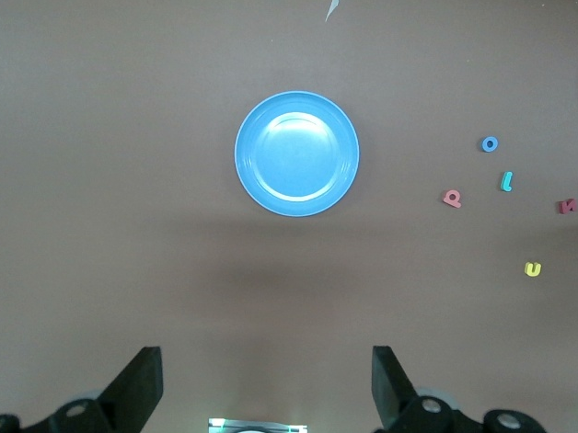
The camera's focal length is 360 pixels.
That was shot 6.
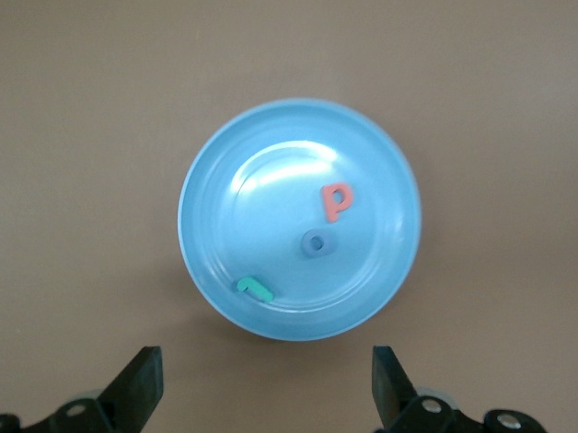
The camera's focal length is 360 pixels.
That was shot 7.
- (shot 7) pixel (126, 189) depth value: 304 millimeters.
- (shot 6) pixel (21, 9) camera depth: 545 millimeters.
